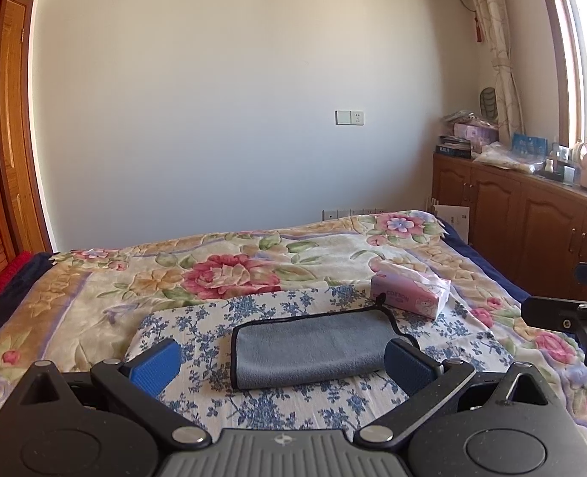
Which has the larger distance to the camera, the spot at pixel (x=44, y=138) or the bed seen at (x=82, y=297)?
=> The spot at pixel (x=44, y=138).
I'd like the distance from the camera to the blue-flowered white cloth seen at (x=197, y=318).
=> 0.62 m.
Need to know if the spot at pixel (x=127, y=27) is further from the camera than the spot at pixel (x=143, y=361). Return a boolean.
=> True
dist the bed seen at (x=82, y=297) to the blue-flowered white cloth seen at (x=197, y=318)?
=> 0.36 m.
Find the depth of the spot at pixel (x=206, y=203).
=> 1.79 m.
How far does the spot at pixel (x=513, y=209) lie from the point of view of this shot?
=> 1.26 m.
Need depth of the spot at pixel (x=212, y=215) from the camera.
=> 1.82 m.
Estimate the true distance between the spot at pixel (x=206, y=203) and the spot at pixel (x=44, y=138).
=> 1.17 m.
